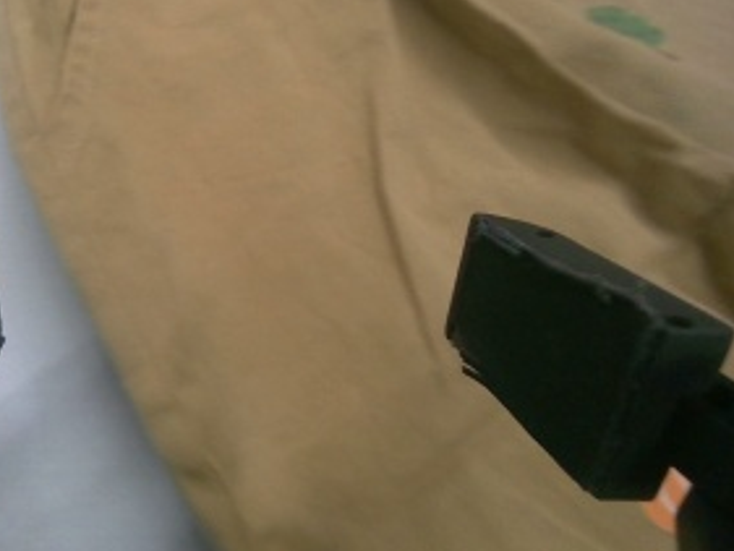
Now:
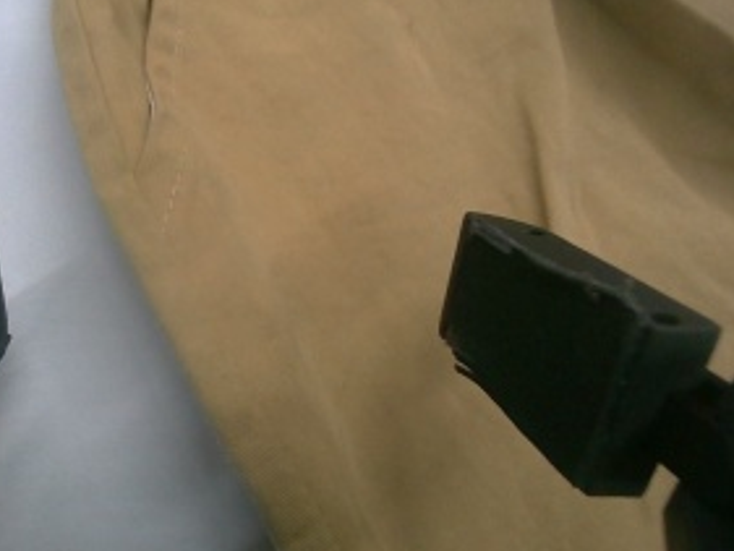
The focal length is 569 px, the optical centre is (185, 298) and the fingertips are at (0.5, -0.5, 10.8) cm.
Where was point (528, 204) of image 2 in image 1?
[368, 165]
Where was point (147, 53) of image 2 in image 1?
[66, 55]
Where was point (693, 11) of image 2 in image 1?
[489, 12]
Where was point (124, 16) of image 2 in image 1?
[47, 29]
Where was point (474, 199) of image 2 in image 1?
[326, 162]
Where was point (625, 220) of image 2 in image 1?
[449, 176]
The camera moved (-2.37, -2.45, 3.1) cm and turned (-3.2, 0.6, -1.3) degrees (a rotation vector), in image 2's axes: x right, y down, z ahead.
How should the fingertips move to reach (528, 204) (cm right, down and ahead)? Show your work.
Match in image 1: (368, 165)
Lens distortion: small
Without the rotation = (368, 165) rotated by (3.2, -0.6, 1.3) degrees = (367, 136)
Shift in x = 367 - 528 = -161 px
Pixels from centre = 367 - 185 = 182 px
Depth = (focal length · move right - pixels from centre · move ahead) / shift = (569 · (-2.37) - 182 · 3.1) / (-161) = (-1348.53 - 564.2) / (-161) = -1912.73 / (-161) = 11.9 cm
Right of the camera = (x - centre x) · depth / focal length = (528 - 185) · 11.9 / 569 = 7.2 cm
Down from the camera = (y - centre y) · depth / focal length = (204 - 298) · 11.9 / 569 = -2.0 cm
From the fingertips = (right, down, depth) - fingertips = (7.2, -2.0, 11.9) - (0.5, -0.5, 10.8) = (6.7, -1.5, 1.1) cm
Would closing now pinch that exact spot? no
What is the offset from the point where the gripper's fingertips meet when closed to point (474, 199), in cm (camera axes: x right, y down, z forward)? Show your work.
Match in image 1: (326, 162)
Lens distortion: small
Without the rotation = (326, 162) rotated by (3.2, -0.6, 1.3) degrees = (325, 132)
Shift in x = 325 - 474 = -149 px
Pixels from centre = 325 - 185 = 140 px
Depth = (focal length · move right - pixels from centre · move ahead) / shift = (569 · (-2.37) - 140 · 3.1) / (-149) = (-1348.53 - 434) / (-149) = -1782.53 / (-149) = 12.0 cm
Right of the camera = (x - centre x) · depth / focal length = (474 - 185) · 12.0 / 569 = 6.1 cm
Down from the camera = (y - centre y) · depth / focal length = (199 - 298) · 12.0 / 569 = -2.1 cm
From the fingertips = (right, down, depth) - fingertips = (6.1, -2.1, 12.0) - (0.5, -0.5, 10.8) = (5.6, -1.6, 1.2) cm
Would closing now pinch that exact spot? no
